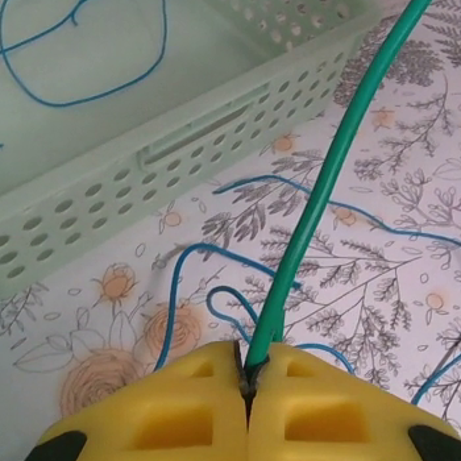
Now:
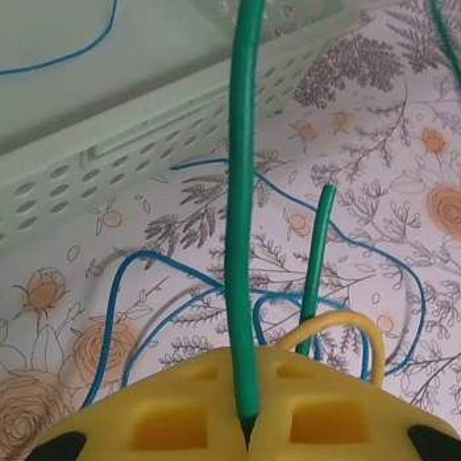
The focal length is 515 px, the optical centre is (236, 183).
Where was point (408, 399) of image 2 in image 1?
[460, 372]
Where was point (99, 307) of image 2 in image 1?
[164, 295]
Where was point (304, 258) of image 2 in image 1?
[351, 245]
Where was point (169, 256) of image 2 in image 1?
[224, 248]
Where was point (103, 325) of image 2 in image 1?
[167, 312]
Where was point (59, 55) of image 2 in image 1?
[120, 84]
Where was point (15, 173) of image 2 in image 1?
[83, 172]
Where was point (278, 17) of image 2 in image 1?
[310, 27]
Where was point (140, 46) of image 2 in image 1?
[189, 69]
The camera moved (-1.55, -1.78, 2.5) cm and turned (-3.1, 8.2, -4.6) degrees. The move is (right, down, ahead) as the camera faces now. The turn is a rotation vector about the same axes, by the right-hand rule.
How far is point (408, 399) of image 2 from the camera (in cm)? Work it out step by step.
Same point in image 1: (460, 372)
Lens distortion: small
Without the rotation = (460, 372) rotated by (3.1, -8.2, 4.6) degrees = (360, 346)
Shift in y = 346 − 399 = -53 px
Pixels from centre = 346 − 183 = 163 px
Depth = (focal length × move down − pixels from centre × move ahead) ÷ shift = (515 × (-1.78) − 163 × 2.5) ÷ (-53) = (-916.7 − 407.5) ÷ (-53) = -1324.2 ÷ (-53) = 25.0 cm
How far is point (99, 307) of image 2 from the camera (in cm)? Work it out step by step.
Same point in image 1: (164, 295)
Lens distortion: small
Without the rotation = (164, 295) rotated by (3.1, -8.2, 4.6) degrees = (80, 260)
Shift in y = 260 − 307 = -47 px
Pixels from centre = 260 − 183 = 77 px
Depth = (focal length × move down − pixels from centre × move ahead) ÷ shift = (515 × (-1.78) − 77 × 2.5) ÷ (-47) = (-916.7 − 192.5) ÷ (-47) = -1109.2 ÷ (-47) = 23.6 cm
